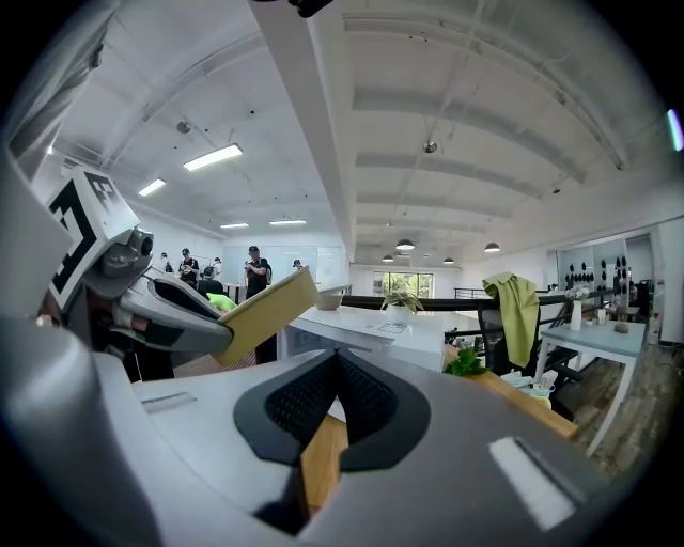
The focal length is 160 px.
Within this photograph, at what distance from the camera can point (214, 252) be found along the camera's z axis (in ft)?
19.059

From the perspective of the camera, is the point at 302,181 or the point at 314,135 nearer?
the point at 314,135

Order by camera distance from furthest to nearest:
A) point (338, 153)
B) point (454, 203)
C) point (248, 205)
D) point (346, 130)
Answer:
point (248, 205) → point (454, 203) → point (346, 130) → point (338, 153)

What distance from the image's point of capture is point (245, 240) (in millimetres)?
5979

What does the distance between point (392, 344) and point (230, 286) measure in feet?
21.616

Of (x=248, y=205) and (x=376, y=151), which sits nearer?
(x=376, y=151)

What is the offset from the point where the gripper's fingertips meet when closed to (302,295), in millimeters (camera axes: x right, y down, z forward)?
(-35, -24, 77)

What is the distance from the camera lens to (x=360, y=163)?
311.7 centimetres

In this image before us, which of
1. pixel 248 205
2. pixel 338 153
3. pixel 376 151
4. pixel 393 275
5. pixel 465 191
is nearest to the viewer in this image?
pixel 338 153

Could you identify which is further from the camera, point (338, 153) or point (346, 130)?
point (346, 130)

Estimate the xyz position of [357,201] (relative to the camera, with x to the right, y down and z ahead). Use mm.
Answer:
(534, -2057, 4565)

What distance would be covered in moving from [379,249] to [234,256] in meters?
5.932

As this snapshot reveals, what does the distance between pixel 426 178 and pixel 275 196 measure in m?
4.346

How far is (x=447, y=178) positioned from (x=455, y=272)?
14.539 ft

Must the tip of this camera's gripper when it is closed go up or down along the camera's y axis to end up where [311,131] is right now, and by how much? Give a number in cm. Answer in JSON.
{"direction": "up", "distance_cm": 104.4}

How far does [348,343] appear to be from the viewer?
0.306m

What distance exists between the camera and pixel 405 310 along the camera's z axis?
13.01 inches

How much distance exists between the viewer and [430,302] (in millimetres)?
959

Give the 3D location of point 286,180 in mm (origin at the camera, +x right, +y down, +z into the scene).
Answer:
(-1401, -2423, 3883)

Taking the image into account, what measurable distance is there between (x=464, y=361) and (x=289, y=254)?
5.964m

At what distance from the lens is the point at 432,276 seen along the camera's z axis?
6048 mm

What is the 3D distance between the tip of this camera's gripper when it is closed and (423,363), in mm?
174

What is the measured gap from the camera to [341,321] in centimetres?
37.7

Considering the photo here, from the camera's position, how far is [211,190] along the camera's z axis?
13.061 feet

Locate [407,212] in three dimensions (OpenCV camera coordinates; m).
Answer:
(2.224, -1.912, 4.878)

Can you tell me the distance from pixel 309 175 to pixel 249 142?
1623 mm

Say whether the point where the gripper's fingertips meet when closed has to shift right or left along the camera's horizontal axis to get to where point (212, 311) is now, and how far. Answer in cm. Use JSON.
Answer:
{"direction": "left", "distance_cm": 12.5}
